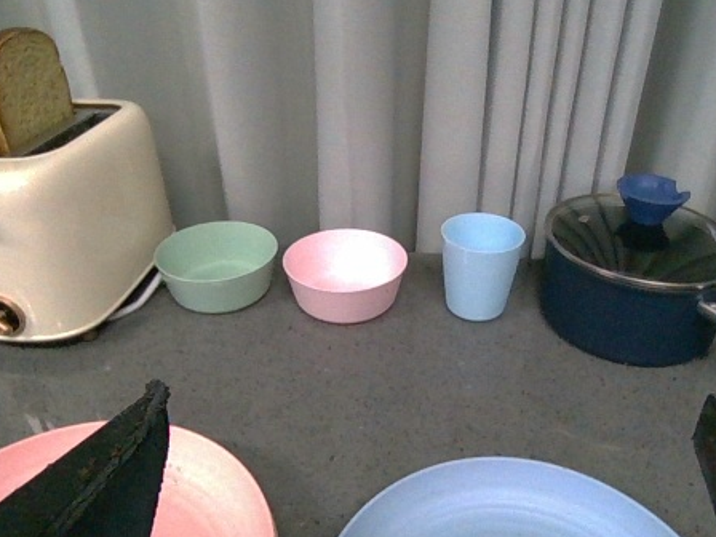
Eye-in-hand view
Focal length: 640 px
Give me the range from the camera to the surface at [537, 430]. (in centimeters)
47.7 centimeters
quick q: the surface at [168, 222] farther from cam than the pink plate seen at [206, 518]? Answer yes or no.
yes
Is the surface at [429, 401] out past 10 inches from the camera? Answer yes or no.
yes
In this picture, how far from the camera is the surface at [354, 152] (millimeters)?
651 millimeters
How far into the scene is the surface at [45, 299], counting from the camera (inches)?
20.9 inches
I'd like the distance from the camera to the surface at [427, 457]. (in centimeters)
45.5 centimeters
